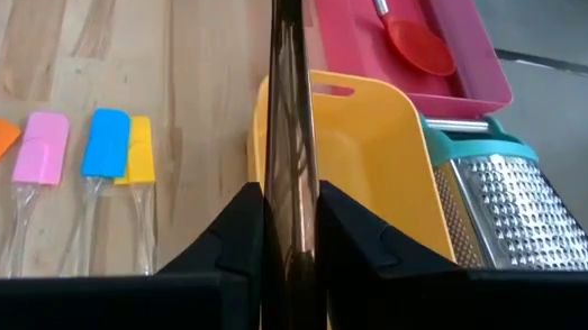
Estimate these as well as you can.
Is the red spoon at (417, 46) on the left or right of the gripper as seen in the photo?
right
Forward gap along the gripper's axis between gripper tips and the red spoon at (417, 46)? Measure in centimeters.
36.8 cm
